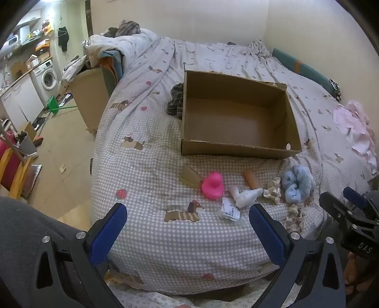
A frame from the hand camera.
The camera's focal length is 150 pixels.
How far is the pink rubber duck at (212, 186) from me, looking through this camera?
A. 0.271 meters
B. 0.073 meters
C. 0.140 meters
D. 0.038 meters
A. 0.271 meters
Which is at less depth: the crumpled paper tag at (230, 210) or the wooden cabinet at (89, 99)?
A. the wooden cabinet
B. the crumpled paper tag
B. the crumpled paper tag
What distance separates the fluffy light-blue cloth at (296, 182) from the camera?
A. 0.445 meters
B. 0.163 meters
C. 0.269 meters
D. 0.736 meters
C. 0.269 meters
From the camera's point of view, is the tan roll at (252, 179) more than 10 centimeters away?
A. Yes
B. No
A. Yes
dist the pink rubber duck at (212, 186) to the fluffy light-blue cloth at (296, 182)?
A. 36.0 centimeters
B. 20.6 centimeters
B. 20.6 centimeters
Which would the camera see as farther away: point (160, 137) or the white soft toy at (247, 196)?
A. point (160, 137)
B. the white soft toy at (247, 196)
A. point (160, 137)
